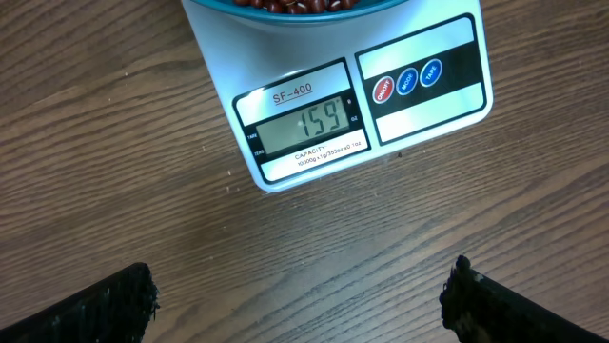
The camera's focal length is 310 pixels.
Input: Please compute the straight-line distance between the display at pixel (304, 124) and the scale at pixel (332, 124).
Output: 0.016 meters
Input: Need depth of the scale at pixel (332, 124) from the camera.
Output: 0.182 meters
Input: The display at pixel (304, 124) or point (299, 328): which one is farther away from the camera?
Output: point (299, 328)
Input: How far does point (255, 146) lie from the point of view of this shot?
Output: 0.183 meters
